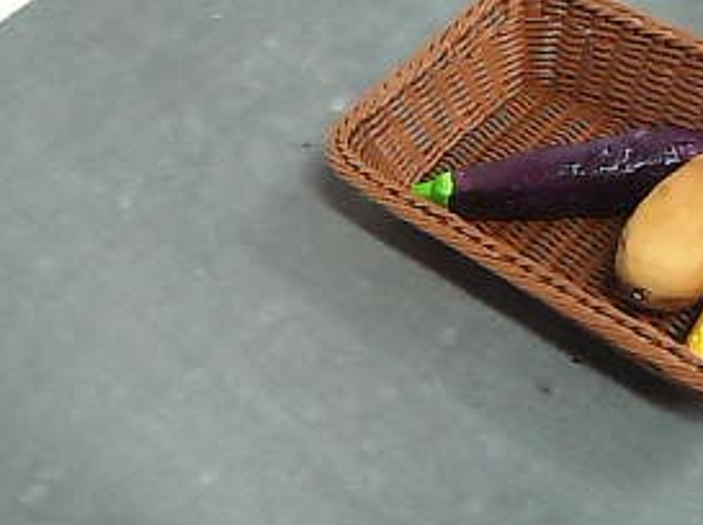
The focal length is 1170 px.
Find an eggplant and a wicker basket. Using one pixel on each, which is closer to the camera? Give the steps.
Eggplant: at (593, 176), depth ≈ 62.4 cm
Wicker basket: at (547, 60), depth ≈ 72.3 cm
Compare the depths: 62.4 < 72.3
Closer: eggplant
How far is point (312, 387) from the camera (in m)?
0.64
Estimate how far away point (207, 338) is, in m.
0.67
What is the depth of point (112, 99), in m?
0.81
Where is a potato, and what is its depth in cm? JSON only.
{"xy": [701, 220], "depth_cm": 57.2}
